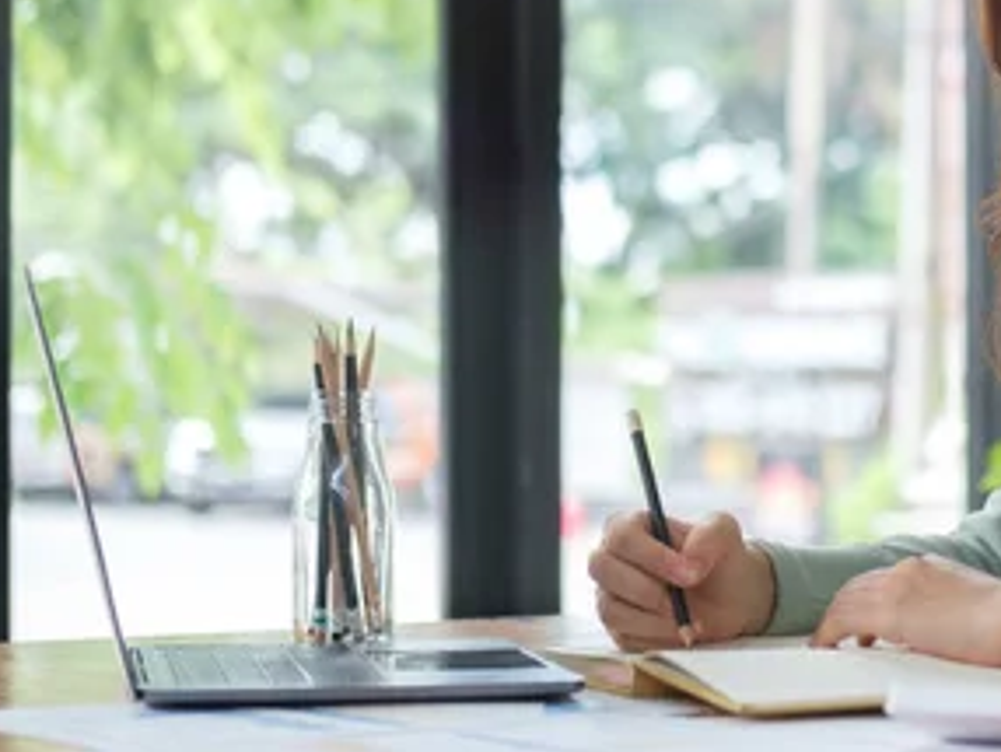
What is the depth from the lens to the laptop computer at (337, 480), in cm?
155.8
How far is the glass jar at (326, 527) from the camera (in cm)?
181.1
